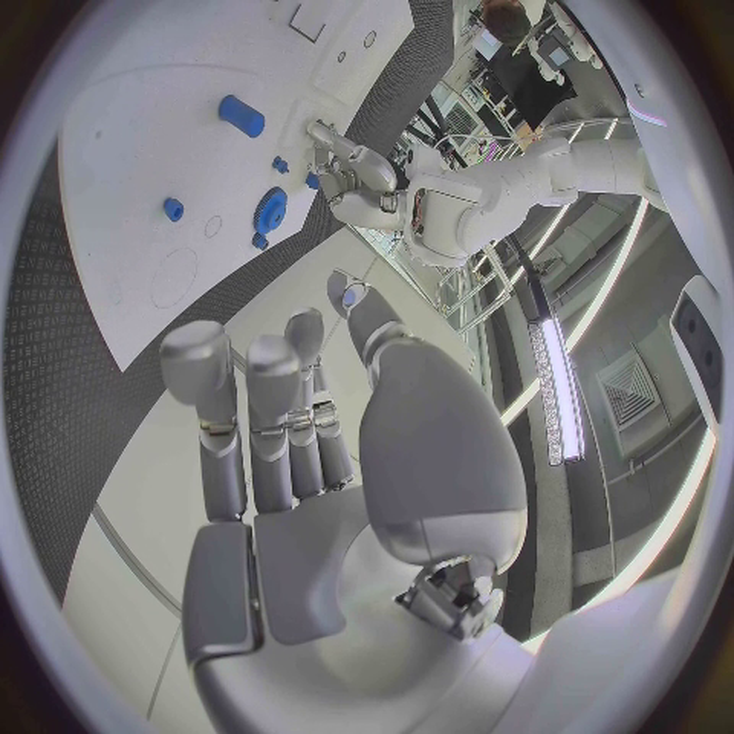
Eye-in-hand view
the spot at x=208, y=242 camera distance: 19 cm.
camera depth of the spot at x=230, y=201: 18 cm.
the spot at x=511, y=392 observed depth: 221 cm.
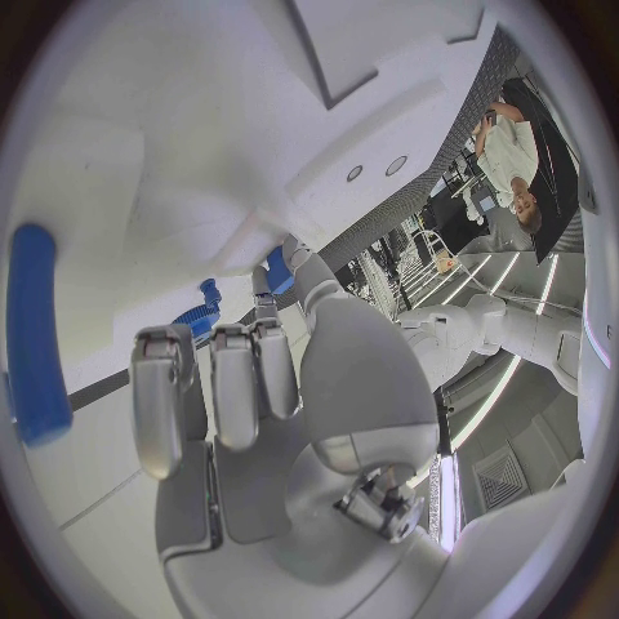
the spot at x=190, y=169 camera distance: 5 cm.
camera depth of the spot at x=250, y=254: 13 cm.
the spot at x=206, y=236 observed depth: 9 cm.
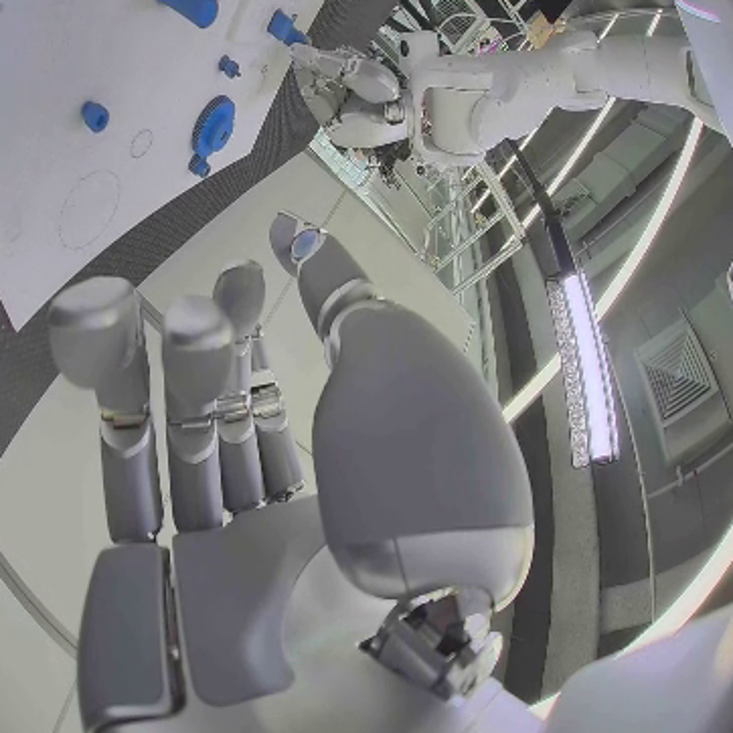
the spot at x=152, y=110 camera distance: 13 cm.
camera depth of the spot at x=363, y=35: 42 cm.
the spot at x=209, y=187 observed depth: 33 cm.
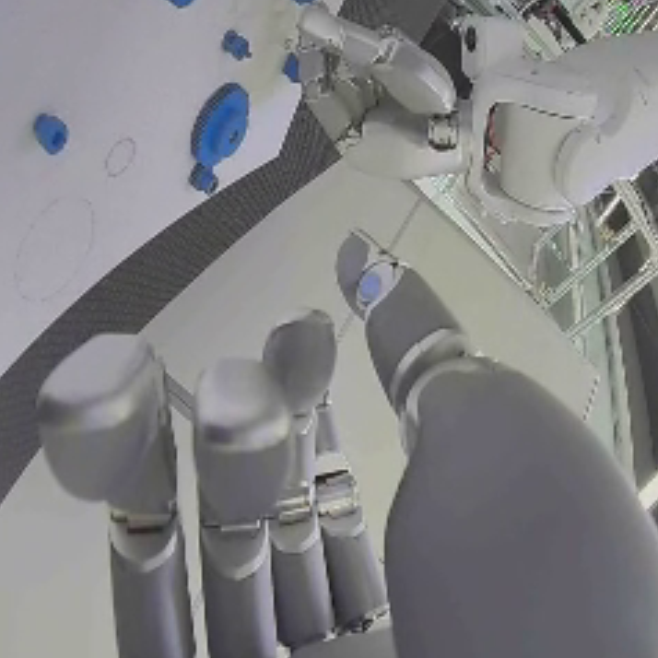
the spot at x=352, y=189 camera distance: 134 cm.
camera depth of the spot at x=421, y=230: 131 cm.
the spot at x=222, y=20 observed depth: 24 cm.
